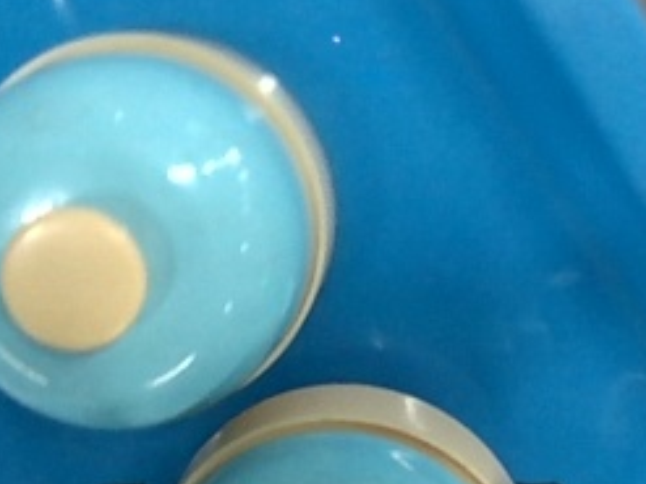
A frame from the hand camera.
(1) Perspective aside, which is smaller, the cream button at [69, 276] or the light blue dome bell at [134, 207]?
(A) the light blue dome bell
(B) the cream button
Solution: (B) the cream button
(2) Which direction must the light blue dome bell be moved, horizontally, to be centred in the photograph?
(A) right
(B) left
Solution: (A) right
(3) Left or right: in which direction does the cream button need to move to be horizontally centred, with the camera kept still?
(A) left
(B) right
Solution: (B) right
